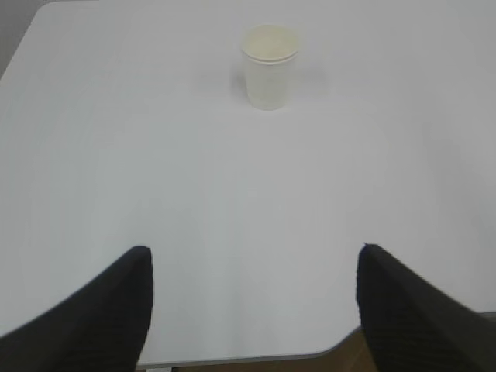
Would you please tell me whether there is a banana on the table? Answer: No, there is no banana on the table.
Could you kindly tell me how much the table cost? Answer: Sorry, I can't tell its price from a photo.
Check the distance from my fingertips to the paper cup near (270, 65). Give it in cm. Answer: From the end effector fingertips to the paper cup near (270, 65) it is 35.7 centimeters.
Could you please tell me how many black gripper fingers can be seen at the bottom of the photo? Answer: There are two black gripper fingers.
